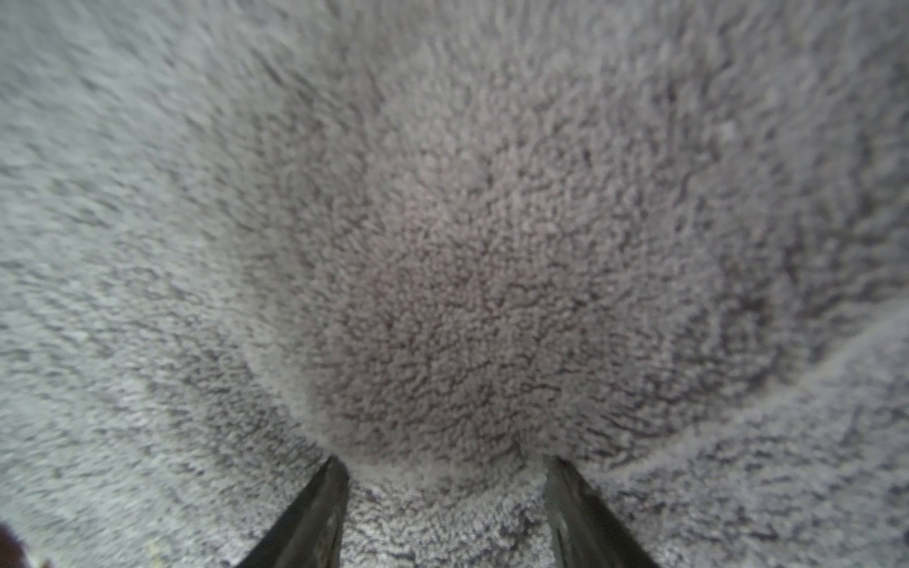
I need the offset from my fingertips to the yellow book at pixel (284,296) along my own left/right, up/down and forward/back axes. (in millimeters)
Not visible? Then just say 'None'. None
